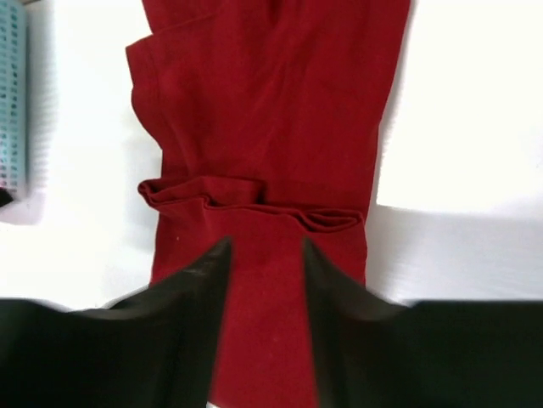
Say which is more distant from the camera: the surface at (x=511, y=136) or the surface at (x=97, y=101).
The surface at (x=97, y=101).
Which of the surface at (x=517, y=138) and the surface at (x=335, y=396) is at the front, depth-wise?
The surface at (x=335, y=396).
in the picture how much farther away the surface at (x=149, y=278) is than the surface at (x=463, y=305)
Roughly 33.0 cm.
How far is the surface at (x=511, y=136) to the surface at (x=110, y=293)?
Roughly 42.1 cm.
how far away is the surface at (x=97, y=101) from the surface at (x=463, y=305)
Roughly 44.9 cm.
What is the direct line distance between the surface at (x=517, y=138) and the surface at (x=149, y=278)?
Roughly 35.4 cm.
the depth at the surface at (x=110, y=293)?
Roughly 39.4 cm.
